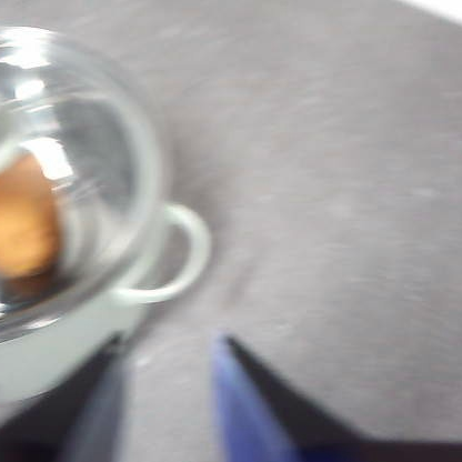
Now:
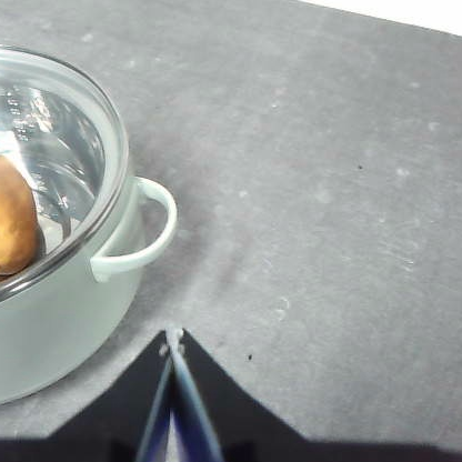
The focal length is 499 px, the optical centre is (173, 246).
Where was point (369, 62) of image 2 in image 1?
[411, 62]
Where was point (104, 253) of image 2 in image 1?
[132, 285]
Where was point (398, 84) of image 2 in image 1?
[437, 92]
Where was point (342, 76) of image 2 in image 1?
[382, 74]
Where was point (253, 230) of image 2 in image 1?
[271, 240]
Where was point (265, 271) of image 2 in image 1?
[278, 285]
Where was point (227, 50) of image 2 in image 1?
[266, 29]
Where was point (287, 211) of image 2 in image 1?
[306, 223]
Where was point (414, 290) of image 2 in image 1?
[419, 321]
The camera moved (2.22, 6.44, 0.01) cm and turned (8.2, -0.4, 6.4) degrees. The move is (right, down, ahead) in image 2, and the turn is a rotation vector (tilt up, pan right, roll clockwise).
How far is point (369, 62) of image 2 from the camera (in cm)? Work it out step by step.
Same point in image 1: (411, 62)
Lens distortion: small
Corrected for the turn = (411, 62) rotated by (-8.2, 0.4, -6.4) degrees = (387, 115)
Shift in y = 115 - 62 = 53 px
Pixels from centre = 115 - 246 = -131 px
Depth = (focal length · move down - pixels from centre · move ahead) / shift = (499 · 6.44 - (-131) · 0.01) / 53 = (3213.56 - (-1.31)) / 53 = 3214.87 / 53 = 60.7 cm
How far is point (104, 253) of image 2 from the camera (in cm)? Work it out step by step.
Same point in image 1: (132, 285)
Lens distortion: small
Corrected for the turn = (132, 285) rotated by (-8.2, 0.4, -6.4) degrees = (143, 362)
Shift in y = 362 - 253 = 109 px
Pixels from centre = 362 - 246 = 116 px
Depth = (focal length · move down - pixels from centre · move ahead) / shift = (499 · 6.44 - 116 · 0.01) / 109 = (3213.56 - 1.16) / 109 = 3212.4 / 109 = 29.5 cm
